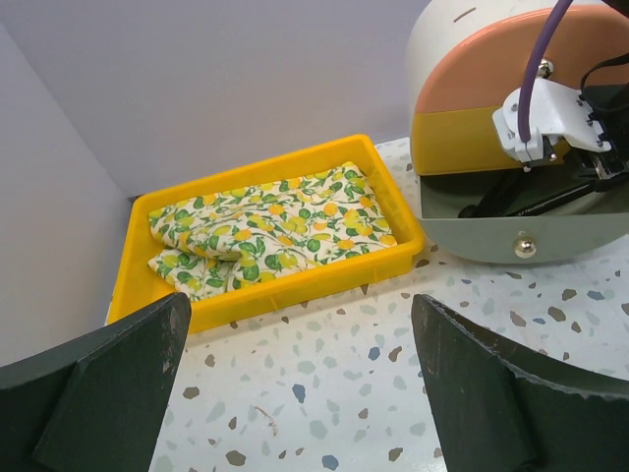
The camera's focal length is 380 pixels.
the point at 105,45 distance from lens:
53cm.
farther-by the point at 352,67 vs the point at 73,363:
52cm.
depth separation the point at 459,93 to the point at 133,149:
28cm.
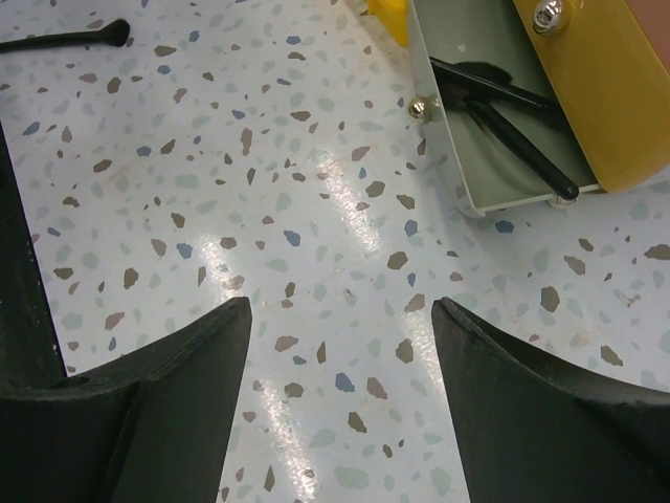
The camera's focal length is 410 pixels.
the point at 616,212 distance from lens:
36cm.
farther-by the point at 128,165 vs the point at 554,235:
6cm.
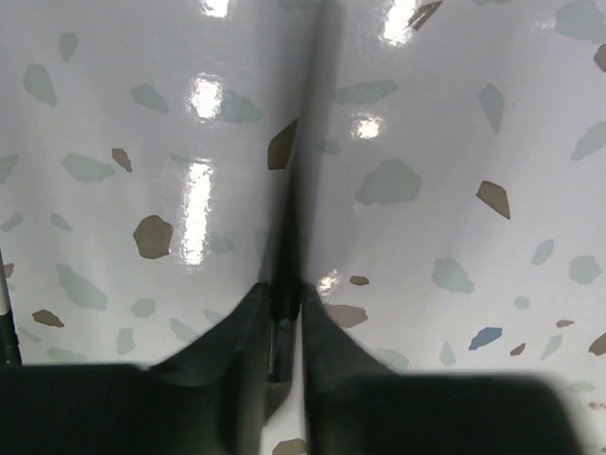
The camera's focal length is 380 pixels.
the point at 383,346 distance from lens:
16cm.
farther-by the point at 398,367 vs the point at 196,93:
5cm.
